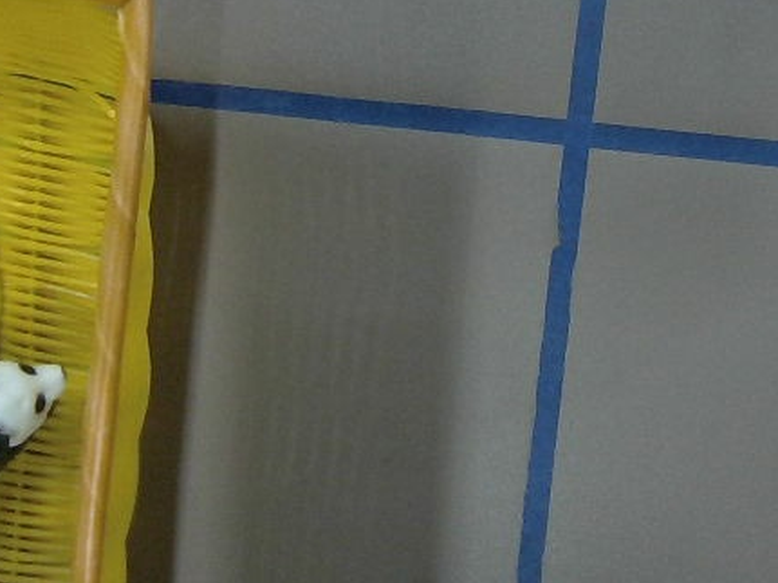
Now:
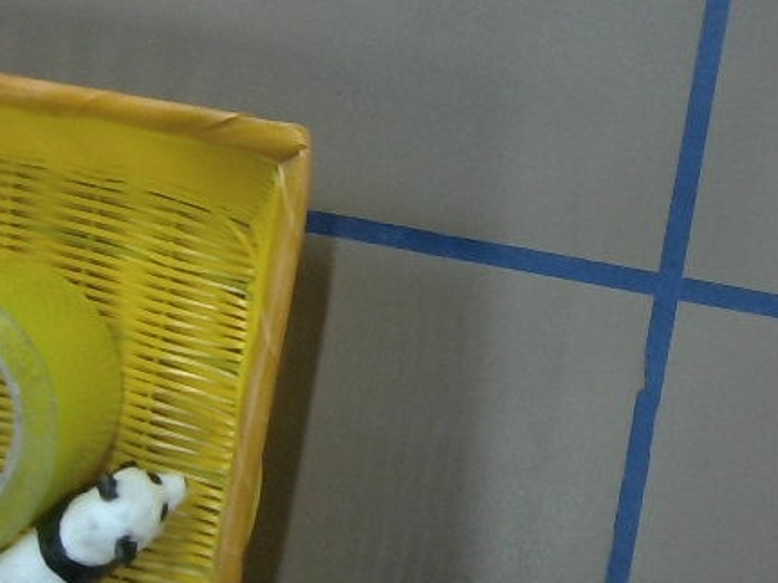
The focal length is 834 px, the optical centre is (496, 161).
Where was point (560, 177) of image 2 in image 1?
[454, 25]
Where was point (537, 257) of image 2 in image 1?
[435, 113]
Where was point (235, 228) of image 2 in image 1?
[103, 103]
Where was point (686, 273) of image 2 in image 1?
[596, 118]
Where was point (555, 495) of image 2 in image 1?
[472, 366]
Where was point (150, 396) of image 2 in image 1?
[31, 292]
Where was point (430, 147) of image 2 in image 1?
[311, 3]
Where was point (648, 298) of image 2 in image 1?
[558, 148]
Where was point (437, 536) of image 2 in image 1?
[351, 419]
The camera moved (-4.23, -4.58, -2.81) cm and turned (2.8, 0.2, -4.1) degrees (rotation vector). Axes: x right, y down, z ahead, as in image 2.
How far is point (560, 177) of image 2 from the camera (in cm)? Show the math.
Match in image 1: (454, 25)
Lens distortion: small
Without the rotation = (454, 25) rotated by (-2.8, -0.2, 4.1) degrees = (460, 64)
Parallax in y = 64 - 177 = -113 px
Pixels from centre = 64 - 161 = -97 px
Depth = (focal length · move down - pixels from centre · move ahead) / parallax = (834 · (-4.58) - (-97) · (-2.81)) / (-113) = (-3819.72 - 272.57) / (-113) = -4092.29 / (-113) = 36.2 cm
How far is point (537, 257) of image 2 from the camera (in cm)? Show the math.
Match in image 1: (435, 113)
Lens distortion: small
Without the rotation = (435, 113) rotated by (-2.8, -0.2, 4.1) degrees = (434, 149)
Parallax in y = 149 - 257 = -108 px
Pixels from centre = 149 - 161 = -12 px
Depth = (focal length · move down - pixels from centre · move ahead) / parallax = (834 · (-4.58) - (-12) · (-2.81)) / (-108) = (-3819.72 - 33.72) / (-108) = -3853.44 / (-108) = 35.7 cm
